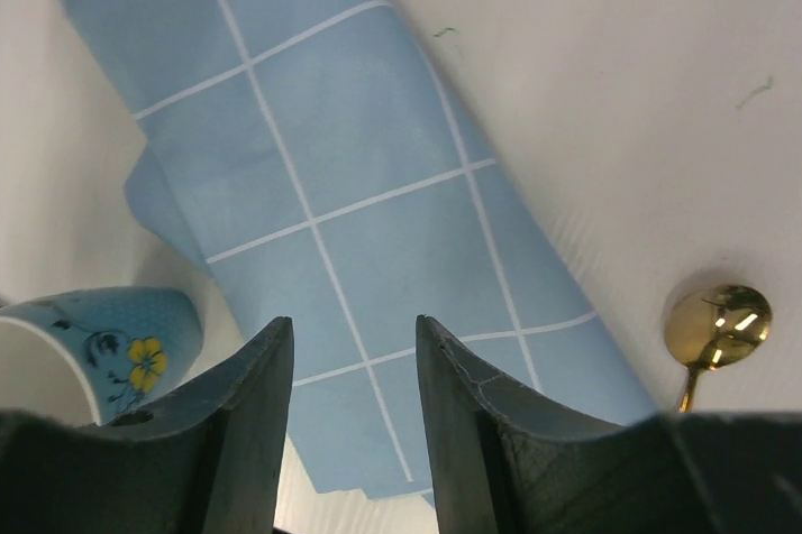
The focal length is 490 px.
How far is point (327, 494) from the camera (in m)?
0.30
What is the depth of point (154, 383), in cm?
22.6
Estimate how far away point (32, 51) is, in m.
0.28
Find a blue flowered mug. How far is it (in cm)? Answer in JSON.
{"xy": [71, 356], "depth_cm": 18.8}
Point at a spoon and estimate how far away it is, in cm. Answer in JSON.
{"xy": [719, 320], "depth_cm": 21.2}
